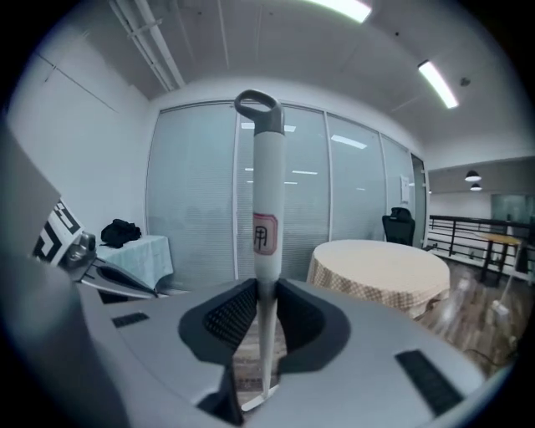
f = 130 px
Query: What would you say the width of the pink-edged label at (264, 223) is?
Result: 1.7 centimeters
